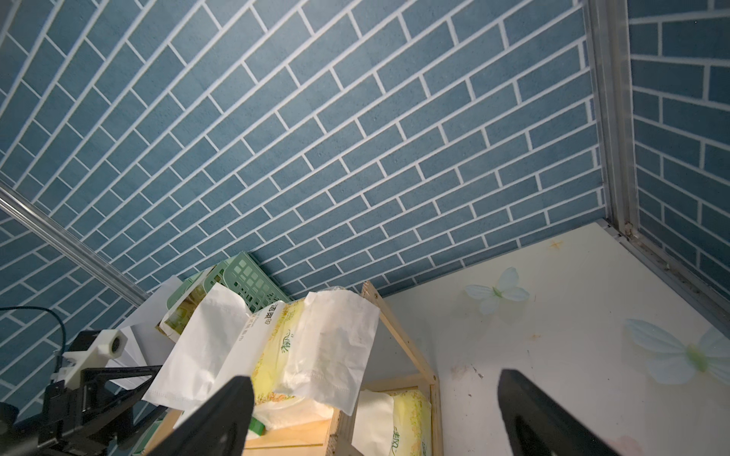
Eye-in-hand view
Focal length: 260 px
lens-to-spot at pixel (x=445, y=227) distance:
56.6 cm
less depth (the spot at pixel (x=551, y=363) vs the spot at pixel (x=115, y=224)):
The spot at pixel (x=551, y=363)
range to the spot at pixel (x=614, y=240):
45.4 cm
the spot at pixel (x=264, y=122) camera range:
48.2 cm
